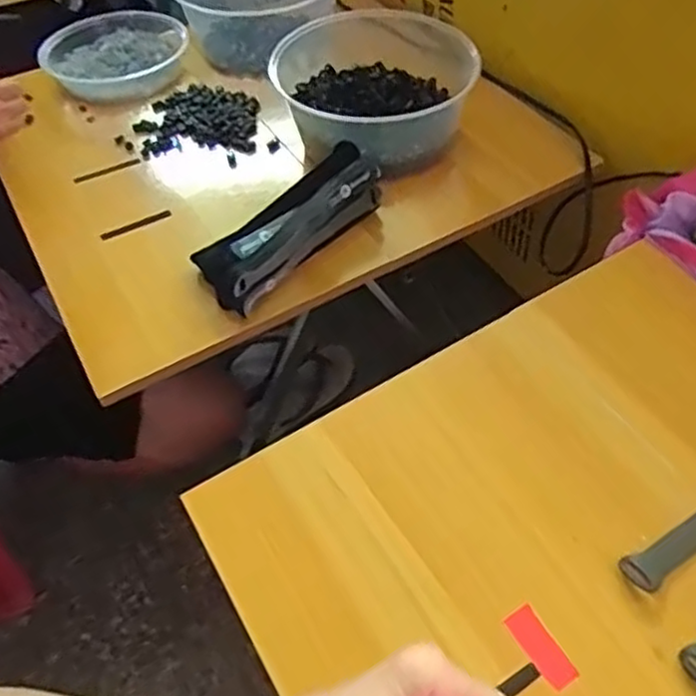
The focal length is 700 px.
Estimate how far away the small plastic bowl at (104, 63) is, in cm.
94.9
